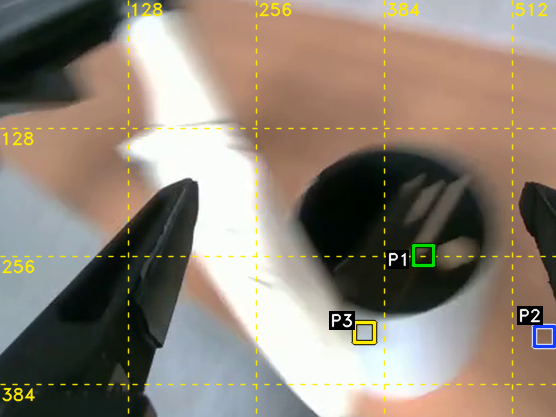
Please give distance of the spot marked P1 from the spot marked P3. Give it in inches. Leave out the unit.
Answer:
2.5
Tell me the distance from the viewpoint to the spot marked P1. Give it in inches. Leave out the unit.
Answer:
10.6
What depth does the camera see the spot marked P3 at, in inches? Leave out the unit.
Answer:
10.9
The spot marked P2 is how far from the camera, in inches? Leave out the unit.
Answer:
15.6
